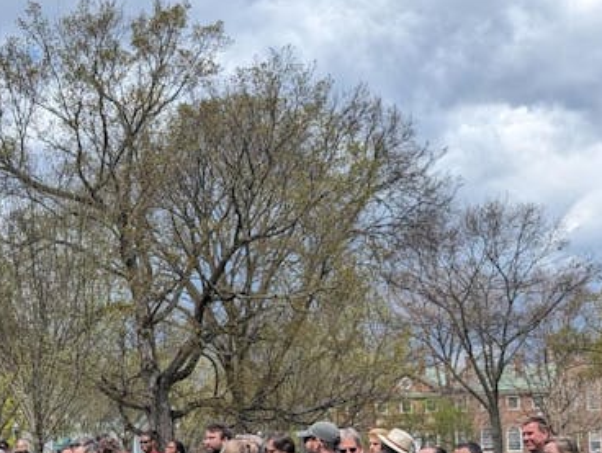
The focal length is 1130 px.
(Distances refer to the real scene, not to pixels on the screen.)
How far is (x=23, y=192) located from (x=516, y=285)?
21998 millimetres

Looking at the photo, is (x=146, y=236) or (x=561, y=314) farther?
(x=561, y=314)

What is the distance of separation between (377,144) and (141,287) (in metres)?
6.89

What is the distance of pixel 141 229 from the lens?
979 inches

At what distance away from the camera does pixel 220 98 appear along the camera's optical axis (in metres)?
25.3

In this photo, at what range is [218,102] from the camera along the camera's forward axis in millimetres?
25173

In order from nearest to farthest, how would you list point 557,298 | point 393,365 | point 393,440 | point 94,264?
point 393,440, point 94,264, point 393,365, point 557,298

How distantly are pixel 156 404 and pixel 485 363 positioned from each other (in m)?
20.5

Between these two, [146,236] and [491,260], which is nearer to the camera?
[146,236]

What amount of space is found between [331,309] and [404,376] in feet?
15.7

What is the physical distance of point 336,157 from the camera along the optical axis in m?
26.6

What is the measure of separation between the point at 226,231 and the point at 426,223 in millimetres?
5561

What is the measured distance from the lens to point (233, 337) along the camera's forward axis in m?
26.1

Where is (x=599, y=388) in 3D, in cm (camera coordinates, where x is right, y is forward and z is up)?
(1538, 5969, -842)

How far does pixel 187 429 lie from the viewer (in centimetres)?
3751

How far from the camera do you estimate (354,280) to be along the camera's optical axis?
25.9 m

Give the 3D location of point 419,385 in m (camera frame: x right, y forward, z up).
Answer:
(3.76, 36.22, -5.06)

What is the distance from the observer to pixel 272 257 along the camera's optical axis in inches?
1001

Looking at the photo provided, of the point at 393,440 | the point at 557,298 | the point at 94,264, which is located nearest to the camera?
the point at 393,440

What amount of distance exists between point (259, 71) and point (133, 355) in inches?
297

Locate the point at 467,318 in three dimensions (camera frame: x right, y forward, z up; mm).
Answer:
(6145, 42649, -3427)

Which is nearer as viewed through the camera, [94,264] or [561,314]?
[94,264]

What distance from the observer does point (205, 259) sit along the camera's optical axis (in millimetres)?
25463
